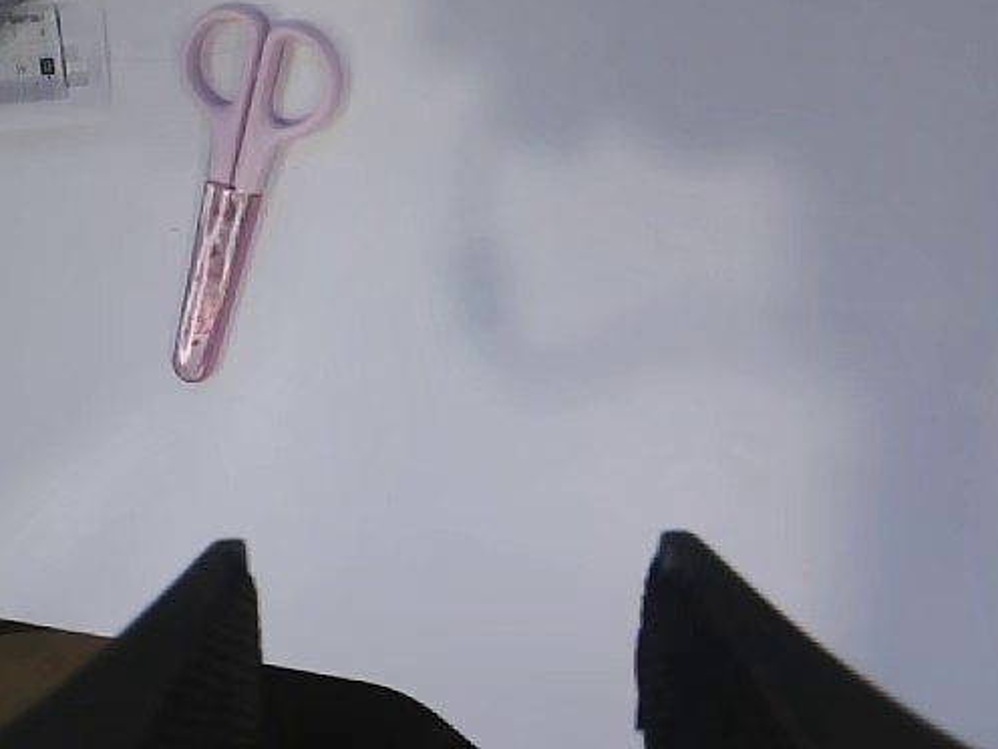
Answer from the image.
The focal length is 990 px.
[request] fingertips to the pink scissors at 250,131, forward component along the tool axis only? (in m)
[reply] 0.219
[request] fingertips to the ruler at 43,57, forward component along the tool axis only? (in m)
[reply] 0.234
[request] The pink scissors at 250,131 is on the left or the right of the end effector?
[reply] left
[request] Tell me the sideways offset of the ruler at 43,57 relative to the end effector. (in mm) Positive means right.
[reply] -124
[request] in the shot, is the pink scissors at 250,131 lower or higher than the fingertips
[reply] higher
